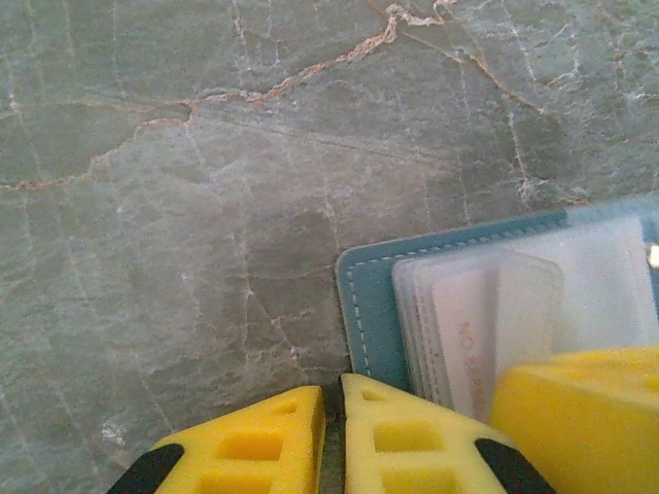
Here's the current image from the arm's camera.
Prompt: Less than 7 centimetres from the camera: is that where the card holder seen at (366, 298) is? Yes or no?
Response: no

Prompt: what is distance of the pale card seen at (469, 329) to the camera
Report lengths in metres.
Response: Maybe 0.090 metres.

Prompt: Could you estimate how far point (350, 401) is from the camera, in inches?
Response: 3.1 inches or so.

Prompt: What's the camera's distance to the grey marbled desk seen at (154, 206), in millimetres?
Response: 91 millimetres.

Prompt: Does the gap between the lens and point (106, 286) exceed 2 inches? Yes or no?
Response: yes

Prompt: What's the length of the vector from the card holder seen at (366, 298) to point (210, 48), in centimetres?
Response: I get 6.9 centimetres.

